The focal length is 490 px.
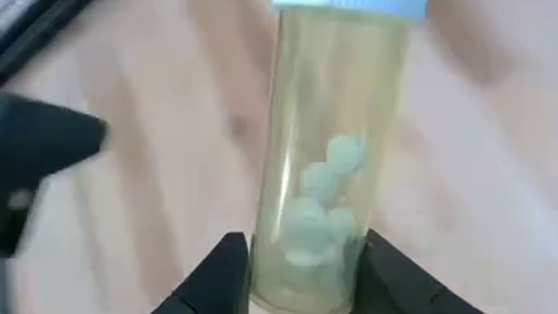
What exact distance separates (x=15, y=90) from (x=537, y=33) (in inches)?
25.31

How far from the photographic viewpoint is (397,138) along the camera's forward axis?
0.361 meters

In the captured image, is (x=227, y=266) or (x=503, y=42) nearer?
(x=227, y=266)

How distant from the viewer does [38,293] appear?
0.509 m

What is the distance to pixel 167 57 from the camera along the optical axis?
52.1cm

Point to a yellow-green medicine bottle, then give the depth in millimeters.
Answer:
(336, 146), 86 millimeters

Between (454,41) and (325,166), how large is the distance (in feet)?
1.023

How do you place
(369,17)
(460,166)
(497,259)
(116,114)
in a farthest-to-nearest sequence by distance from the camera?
(116,114) → (460,166) → (497,259) → (369,17)

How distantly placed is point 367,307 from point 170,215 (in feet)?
1.261

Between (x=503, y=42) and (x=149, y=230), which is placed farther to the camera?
(x=149, y=230)

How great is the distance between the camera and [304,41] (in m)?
0.085

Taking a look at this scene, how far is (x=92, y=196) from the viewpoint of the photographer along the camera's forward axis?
513 millimetres

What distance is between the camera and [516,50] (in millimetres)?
339

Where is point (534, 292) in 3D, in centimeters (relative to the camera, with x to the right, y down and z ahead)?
(14.6, 7.8, 28.9)

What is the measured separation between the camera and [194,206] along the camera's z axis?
436 millimetres

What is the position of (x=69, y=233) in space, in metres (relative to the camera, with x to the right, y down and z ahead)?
(-0.227, 0.083, 0.513)

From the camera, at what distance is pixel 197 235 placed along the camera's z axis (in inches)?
16.70
